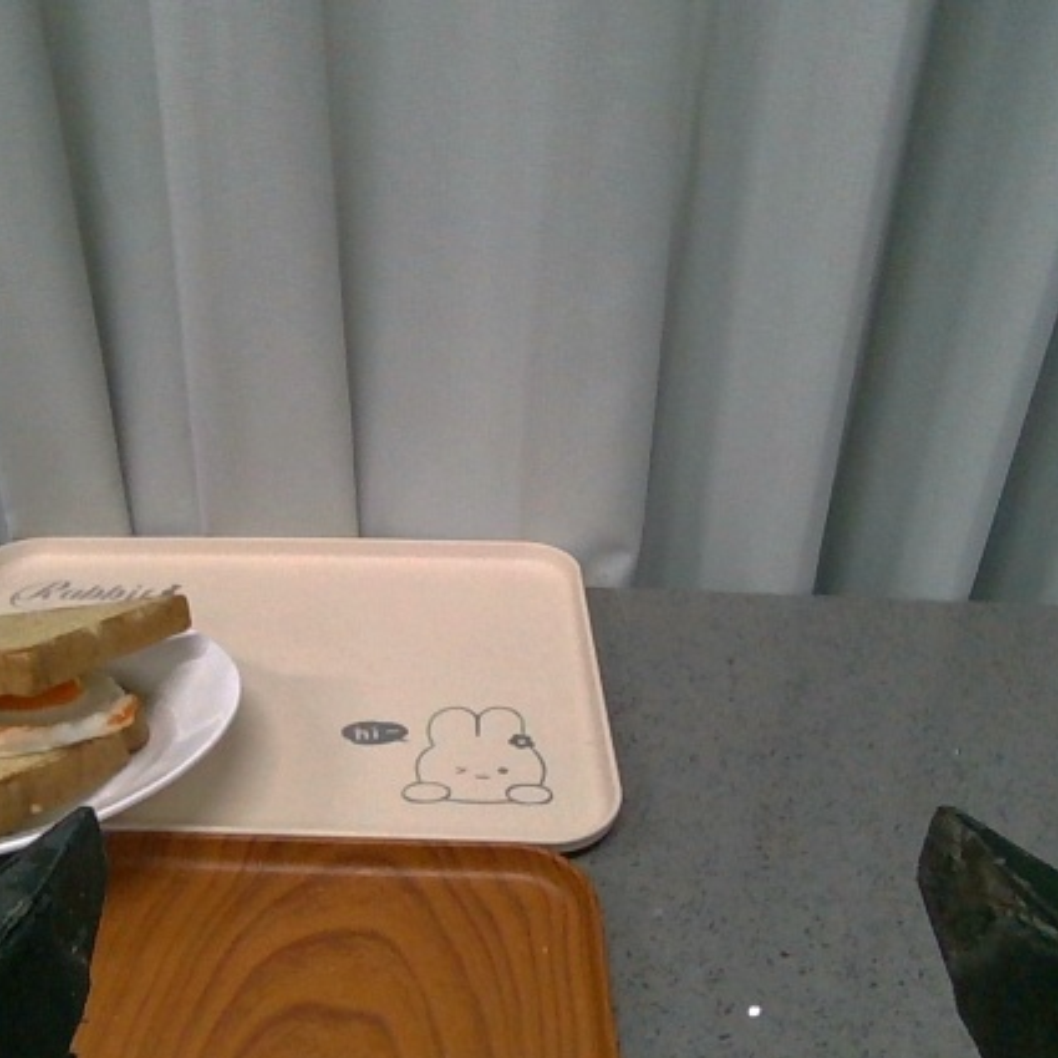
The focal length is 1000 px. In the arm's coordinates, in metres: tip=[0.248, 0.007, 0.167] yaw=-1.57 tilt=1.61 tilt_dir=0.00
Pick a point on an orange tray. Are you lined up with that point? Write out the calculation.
Orange tray: at (334, 1021)
Where the gripper would land if lowered straight down: below the image
Offset right in the image ≈ -0.043 m
Offset up in the image ≈ 0.163 m
Image right, in the arm's axes = (cos(yaw), sin(yaw)) = (cos(-1.57), sin(-1.57)) = (0.001, -1.000)
Image up, in the arm's axes = (-sin(yaw), cos(yaw)) = (1.000, 0.001)
Move = offset right × image right + offset up × image up = -0.043 × (0.001, -1.000) + 0.163 × (1.000, 0.001) = (0.163, 0.043) m
Target = tip + move = (0.248, 0.007) + (0.163, 0.043) = (0.411, 0.050) m
Distance to move = √(0.163² + 0.043²) = 0.169 m
Lined up (within 0.02 m)? 0.169 ≥ 0.02, so no
